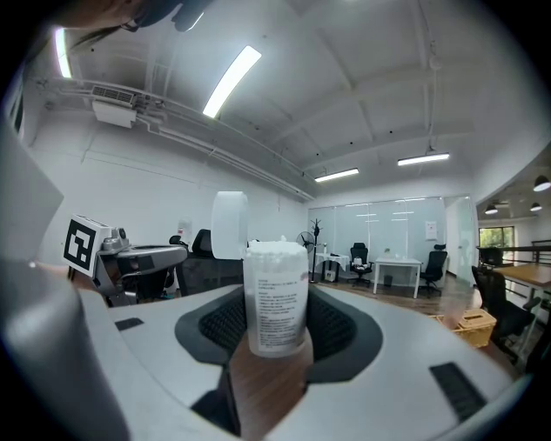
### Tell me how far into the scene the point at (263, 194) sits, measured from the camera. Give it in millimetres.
3728 mm.

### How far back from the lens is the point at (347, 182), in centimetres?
390.5 cm.

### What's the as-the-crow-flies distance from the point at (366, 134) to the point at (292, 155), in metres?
2.162 m.

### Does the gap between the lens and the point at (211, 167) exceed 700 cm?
Nope.

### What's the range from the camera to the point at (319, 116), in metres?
2.124 m.

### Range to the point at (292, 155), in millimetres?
3839 mm.

